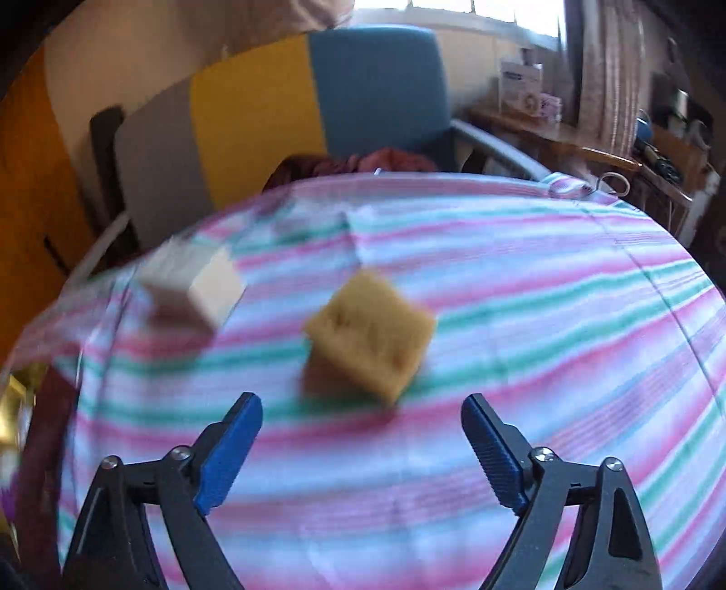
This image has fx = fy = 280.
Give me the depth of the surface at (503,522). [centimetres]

10.1

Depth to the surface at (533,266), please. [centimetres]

21.9

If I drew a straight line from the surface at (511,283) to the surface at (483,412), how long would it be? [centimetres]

15.6

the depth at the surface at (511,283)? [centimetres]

20.9

